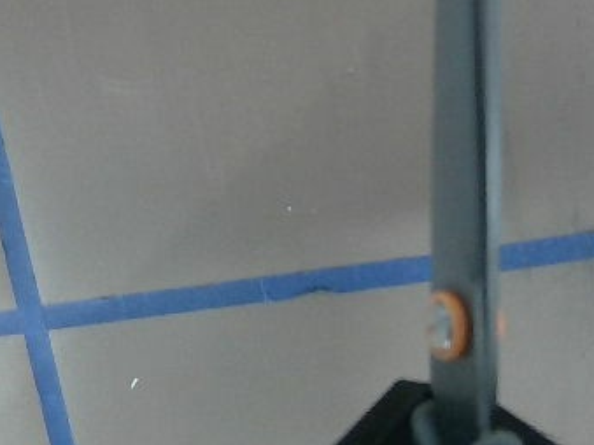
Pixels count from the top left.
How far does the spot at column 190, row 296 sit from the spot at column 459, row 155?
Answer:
7.8 inches.
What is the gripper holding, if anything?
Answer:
Nothing visible
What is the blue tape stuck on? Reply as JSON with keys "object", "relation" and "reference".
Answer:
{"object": "blue tape", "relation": "on", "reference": "grey surface"}
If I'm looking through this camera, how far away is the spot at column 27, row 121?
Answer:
12.3 inches.
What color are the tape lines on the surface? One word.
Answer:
Blue
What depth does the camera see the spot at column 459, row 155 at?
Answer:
5.2 inches.
